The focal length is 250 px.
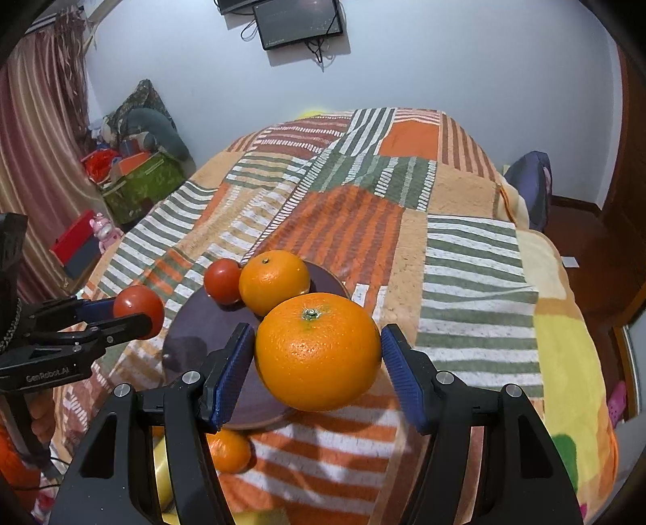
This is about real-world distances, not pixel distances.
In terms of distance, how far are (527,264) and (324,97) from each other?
1.201m

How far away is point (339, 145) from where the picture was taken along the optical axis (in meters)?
0.448

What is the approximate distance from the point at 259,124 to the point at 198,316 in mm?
1287

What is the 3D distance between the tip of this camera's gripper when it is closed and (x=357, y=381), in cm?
4.0

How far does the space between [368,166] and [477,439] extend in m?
0.407

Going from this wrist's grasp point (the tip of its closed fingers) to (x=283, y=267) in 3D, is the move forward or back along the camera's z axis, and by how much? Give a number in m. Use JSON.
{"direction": "forward", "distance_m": 0.084}

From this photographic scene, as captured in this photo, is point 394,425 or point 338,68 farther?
point 338,68

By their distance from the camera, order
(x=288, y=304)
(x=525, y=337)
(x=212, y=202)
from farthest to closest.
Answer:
(x=212, y=202)
(x=525, y=337)
(x=288, y=304)

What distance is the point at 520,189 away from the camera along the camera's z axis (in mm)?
877

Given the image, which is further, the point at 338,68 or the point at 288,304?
the point at 338,68

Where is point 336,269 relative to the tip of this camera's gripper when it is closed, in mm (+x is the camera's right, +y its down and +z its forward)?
(21, -35, 130)

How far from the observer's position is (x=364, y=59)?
33.49 inches

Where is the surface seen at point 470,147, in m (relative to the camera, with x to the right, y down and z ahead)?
(0.330, -0.256, 0.410)

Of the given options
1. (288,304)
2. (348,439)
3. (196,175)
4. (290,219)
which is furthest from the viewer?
(196,175)

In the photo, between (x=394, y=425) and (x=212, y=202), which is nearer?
(x=394, y=425)

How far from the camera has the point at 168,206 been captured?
1.349 feet

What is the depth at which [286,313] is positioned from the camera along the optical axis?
110mm

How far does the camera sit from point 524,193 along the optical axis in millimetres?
858

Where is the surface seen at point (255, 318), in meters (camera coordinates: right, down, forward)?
(-0.059, 0.050, 0.240)

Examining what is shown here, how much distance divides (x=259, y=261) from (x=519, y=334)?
25.2cm

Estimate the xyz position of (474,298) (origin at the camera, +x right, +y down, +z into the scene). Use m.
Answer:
(0.145, 0.028, 0.194)

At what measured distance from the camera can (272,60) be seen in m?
0.915

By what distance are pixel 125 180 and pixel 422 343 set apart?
1.557m

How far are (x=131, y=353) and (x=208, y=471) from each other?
0.874 feet

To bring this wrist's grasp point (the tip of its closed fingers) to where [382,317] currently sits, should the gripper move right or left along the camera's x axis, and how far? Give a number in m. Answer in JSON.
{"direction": "right", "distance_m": 0.055}

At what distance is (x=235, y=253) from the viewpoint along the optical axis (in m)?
0.319

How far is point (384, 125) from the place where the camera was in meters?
0.484
